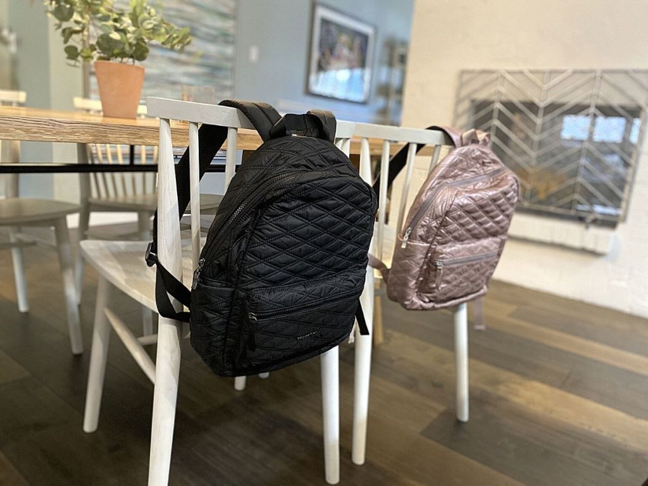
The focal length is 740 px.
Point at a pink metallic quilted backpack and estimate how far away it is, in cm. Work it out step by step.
Pixel: (453, 226)
Edges: (417, 308), (489, 135)
Size in the image = √((489 − 417)² + (308 − 135)²) = 187 px
True size ≈ 38.2 cm
Distance from the camera = focal length × true size / size in the image = 740 × 38.2 / 187 = 151.2 cm
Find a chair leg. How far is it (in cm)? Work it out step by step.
Pixel: (362, 373)
Edges: (357, 462), (371, 268)
Size in the image = √((371 − 357)² + (462 − 268)²) = 195 px
True size ≈ 40.6 cm
Distance from the camera = focal length × true size / size in the image = 740 × 40.6 / 195 = 154.1 cm
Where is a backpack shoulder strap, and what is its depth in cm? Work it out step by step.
Pixel: (205, 160)
Edges: (158, 309), (242, 102)
Size in the image = √((242 − 158)² + (309 − 102)²) = 223 px
True size ≈ 37.0 cm
Distance from the camera = focal length × true size / size in the image = 740 × 37.0 / 223 = 122.8 cm
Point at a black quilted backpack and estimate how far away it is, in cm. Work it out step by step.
Pixel: (274, 248)
Edges: (242, 374), (309, 112)
Size in the image = √((309 − 242)² + (374 − 112)²) = 270 px
True size ≈ 43.3 cm
Distance from the camera = focal length × true size / size in the image = 740 × 43.3 / 270 = 118.7 cm
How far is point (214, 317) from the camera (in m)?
1.173
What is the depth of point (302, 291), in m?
1.208
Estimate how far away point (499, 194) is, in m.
1.532
